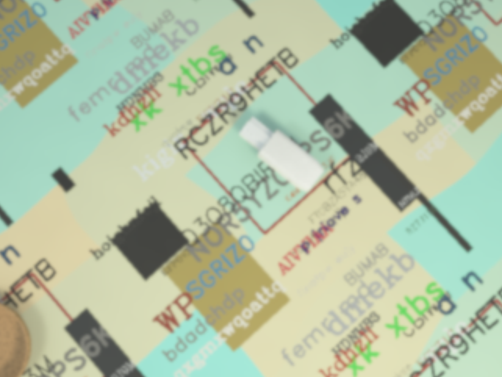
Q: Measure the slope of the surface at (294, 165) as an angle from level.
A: 1°
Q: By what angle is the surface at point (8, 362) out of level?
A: 0°
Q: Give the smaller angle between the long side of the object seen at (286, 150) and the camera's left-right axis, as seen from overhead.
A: 39°
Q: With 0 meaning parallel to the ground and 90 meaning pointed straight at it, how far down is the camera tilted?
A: 84°
